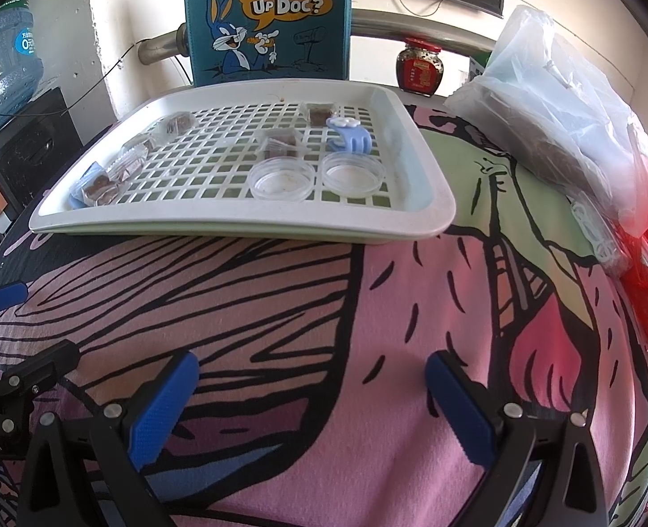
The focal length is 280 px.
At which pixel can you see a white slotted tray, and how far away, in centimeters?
[427, 213], 12.3 centimeters

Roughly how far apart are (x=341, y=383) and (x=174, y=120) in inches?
11.34

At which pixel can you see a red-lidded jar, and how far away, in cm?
[420, 68], 34.6 cm

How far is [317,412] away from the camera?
0.10 metres

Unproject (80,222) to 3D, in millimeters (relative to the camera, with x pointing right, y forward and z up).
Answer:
(-146, 115, 27)

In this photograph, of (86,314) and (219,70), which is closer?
(86,314)

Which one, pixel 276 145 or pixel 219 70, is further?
pixel 219 70

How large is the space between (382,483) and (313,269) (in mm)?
108

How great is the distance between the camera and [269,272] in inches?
5.57

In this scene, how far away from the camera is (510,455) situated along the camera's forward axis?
44 mm

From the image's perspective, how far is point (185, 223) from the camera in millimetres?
117

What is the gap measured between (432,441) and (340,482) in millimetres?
41

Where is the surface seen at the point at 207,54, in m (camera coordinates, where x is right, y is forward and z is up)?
(-0.185, 0.320, 0.346)

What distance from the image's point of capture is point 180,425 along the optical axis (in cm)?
9.0

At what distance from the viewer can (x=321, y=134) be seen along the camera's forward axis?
0.723 ft

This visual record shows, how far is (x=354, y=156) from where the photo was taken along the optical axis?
0.18m

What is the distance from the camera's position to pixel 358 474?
8.2 centimetres

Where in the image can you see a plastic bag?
[573,120]

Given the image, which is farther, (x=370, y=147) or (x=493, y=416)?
(x=370, y=147)

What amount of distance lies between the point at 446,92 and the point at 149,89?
24.28 inches

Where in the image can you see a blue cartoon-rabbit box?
(267, 21)
